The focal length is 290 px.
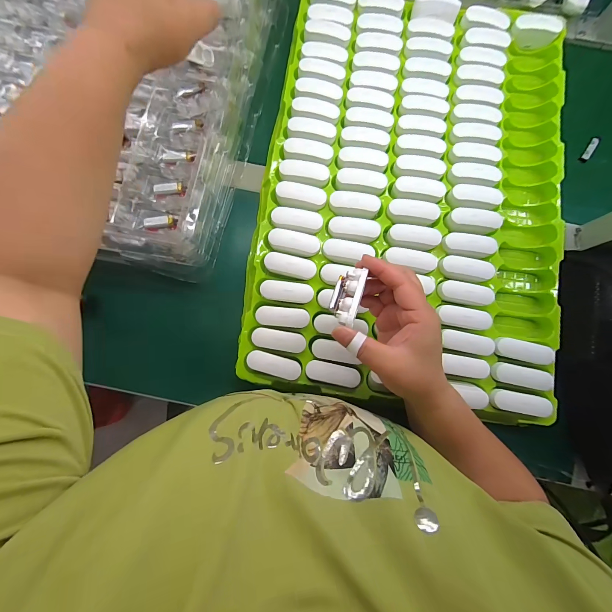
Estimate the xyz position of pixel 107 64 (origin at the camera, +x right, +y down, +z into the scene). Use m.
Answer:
(-0.144, -0.174, 0.212)

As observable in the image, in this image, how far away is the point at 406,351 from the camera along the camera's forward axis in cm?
25.8

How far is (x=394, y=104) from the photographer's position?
16.19 inches

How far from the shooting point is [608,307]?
1.073 ft

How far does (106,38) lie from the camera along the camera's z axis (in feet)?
0.682

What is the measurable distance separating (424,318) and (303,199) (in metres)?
0.217

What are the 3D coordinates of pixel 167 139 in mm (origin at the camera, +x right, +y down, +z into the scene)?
(-175, -210, 371)

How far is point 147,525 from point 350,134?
44.0cm

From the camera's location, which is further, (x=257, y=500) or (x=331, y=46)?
(x=331, y=46)

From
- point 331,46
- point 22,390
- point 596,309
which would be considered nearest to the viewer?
point 22,390

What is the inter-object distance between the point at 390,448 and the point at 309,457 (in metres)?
0.069

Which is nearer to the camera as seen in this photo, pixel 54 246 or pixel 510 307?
pixel 54 246

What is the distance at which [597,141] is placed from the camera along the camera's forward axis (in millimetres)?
419

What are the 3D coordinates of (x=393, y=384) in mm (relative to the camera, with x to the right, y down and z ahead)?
(79, 72, 267)

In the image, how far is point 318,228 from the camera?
0.374 m

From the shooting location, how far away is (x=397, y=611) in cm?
16.4

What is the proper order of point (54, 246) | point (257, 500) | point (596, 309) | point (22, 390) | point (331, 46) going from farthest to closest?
point (331, 46) → point (596, 309) → point (54, 246) → point (257, 500) → point (22, 390)

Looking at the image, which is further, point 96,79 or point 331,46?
point 331,46

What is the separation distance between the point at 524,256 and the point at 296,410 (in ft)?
1.200

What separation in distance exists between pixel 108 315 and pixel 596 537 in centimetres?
70.4

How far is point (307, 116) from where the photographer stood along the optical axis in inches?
15.60

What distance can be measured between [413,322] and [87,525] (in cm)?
25.0

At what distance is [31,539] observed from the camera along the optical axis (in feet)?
0.403
